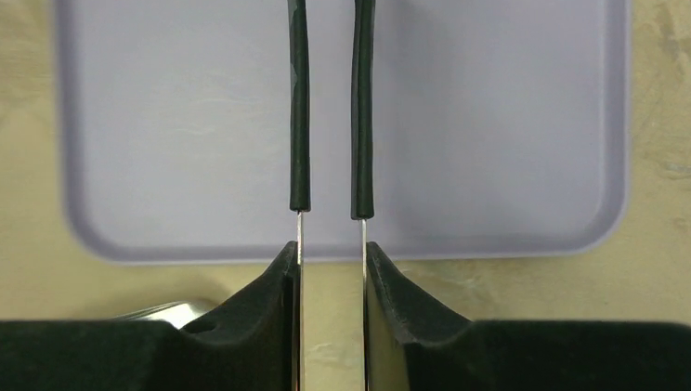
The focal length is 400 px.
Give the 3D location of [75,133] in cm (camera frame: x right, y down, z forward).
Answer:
(-15.2, -3.5, 22.3)

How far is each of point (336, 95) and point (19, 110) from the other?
181 millimetres

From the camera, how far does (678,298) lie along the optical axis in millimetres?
233

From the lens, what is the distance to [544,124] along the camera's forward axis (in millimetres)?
225

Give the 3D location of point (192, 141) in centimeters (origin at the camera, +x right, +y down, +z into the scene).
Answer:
(-8.6, -3.0, 22.4)

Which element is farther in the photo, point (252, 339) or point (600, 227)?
point (600, 227)

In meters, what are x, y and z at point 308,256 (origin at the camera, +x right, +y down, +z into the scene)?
(-0.021, 0.034, 0.225)

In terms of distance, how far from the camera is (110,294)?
0.229m

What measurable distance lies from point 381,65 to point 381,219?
3.34 inches

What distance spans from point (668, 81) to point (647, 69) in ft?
0.045

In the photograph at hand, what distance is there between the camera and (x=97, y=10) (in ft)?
0.729

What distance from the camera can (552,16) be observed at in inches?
8.79

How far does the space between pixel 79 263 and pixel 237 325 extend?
0.207 meters

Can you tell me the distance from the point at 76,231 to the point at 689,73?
35.6 cm

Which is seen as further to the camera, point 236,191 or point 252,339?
point 236,191

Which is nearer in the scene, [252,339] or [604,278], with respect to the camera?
[252,339]

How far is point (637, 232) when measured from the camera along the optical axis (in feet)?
0.759

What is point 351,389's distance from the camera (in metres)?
0.232

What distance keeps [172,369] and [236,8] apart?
22.5 cm

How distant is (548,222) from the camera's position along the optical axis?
8.90 inches

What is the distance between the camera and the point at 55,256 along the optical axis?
0.228 metres
